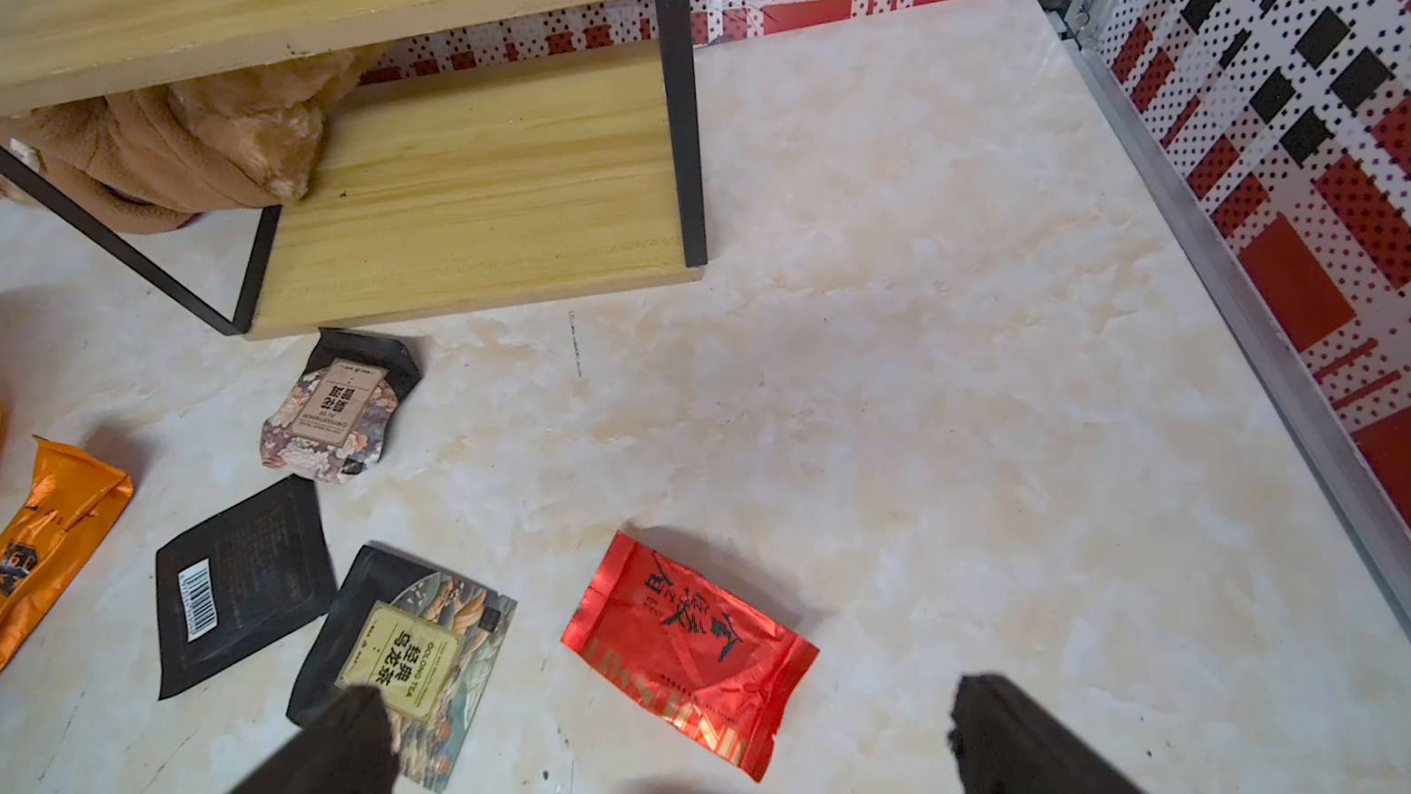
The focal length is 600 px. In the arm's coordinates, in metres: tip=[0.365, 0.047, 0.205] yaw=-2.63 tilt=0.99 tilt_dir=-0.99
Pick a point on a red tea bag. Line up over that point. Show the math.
Red tea bag: at (707, 665)
Spot straight below the gripper: (718, 750)
Error right in the image ≈ -0.004 m
Error up in the image ≈ 0.030 m
Image right, in the arm's axes = (cos(yaw), sin(yaw)) = (cos(-2.63), sin(-2.63)) = (-0.872, -0.490)
Image up, in the arm's axes = (-sin(yaw), cos(yaw)) = (0.490, -0.872)
Move = error right * image right + error up * image up = -0.004 * (-0.872, -0.490) + 0.030 * (0.490, -0.872) = (0.018, -0.024) m
Goal = tip + move = (0.365, 0.047) + (0.018, -0.024) = (0.383, 0.023) m
Distance to move = sqrt(0.018^2 + (-0.024)^2) = 0.030 m
Lined up already (within 0.02 m)? 0.030 >= 0.02, so no
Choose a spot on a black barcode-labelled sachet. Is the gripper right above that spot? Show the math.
Black barcode-labelled sachet: at (194, 579)
Spot straight below the gripper: (718, 750)
Error right in the image ≈ -0.278 m
Error up in the image ≈ 0.073 m
Image right, in the arm's axes = (cos(yaw), sin(yaw)) = (cos(-2.63), sin(-2.63)) = (-0.872, -0.490)
Image up, in the arm's axes = (-sin(yaw), cos(yaw)) = (0.490, -0.872)
Move = error right * image right + error up * image up = -0.278 * (-0.872, -0.490) + 0.073 * (0.490, -0.872) = (0.278, 0.073) m
Goal = tip + move = (0.365, 0.047) + (0.278, 0.073) = (0.643, 0.120) m
Distance to move = sqrt(0.278^2 + 0.073^2) = 0.287 m
Lined up (within 0.02 m)? 0.287 >= 0.02, so no
